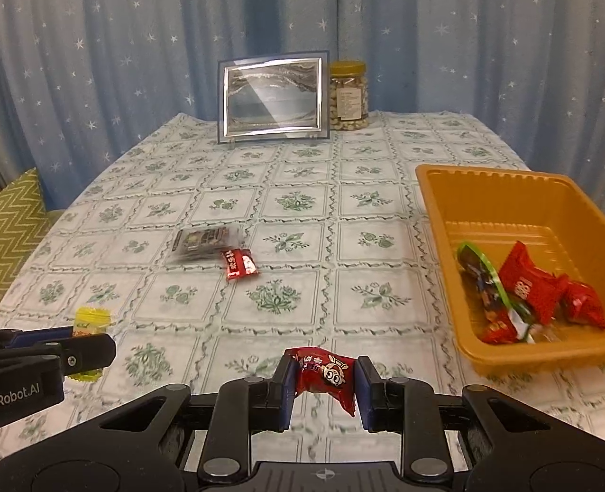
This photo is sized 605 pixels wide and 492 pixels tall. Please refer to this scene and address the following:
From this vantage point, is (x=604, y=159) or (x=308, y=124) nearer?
(x=308, y=124)

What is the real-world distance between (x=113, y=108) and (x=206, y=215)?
0.704m

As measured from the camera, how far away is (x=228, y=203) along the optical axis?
485 mm

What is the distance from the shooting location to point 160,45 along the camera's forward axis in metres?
0.770

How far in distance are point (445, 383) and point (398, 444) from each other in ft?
0.201

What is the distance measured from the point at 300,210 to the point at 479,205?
0.728ft

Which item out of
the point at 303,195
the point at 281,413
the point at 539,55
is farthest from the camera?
the point at 539,55

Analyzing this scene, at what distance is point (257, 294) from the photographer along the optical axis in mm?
335

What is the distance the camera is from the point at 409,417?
0.070 m

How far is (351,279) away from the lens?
33.7cm

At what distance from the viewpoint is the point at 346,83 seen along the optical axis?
25.43 inches

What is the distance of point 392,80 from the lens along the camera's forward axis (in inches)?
32.55

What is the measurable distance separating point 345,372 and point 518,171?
14.71 inches

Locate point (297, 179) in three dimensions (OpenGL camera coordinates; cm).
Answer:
(-0.8, 9.9, -51.8)

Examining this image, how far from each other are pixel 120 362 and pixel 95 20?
3.130 feet

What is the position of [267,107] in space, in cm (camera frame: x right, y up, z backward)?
(-6.8, 26.1, -63.5)

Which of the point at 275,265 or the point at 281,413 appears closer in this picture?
the point at 281,413

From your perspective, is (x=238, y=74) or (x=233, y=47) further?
(x=233, y=47)

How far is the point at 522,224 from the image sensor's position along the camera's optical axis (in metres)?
0.381

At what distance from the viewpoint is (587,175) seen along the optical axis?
0.890 meters

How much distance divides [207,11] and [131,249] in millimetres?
656

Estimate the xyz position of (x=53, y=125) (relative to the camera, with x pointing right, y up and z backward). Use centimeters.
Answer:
(-84.3, 42.7, -93.4)

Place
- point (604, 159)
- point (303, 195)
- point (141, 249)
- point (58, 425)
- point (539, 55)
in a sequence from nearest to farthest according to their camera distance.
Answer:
point (58, 425) → point (141, 249) → point (303, 195) → point (539, 55) → point (604, 159)
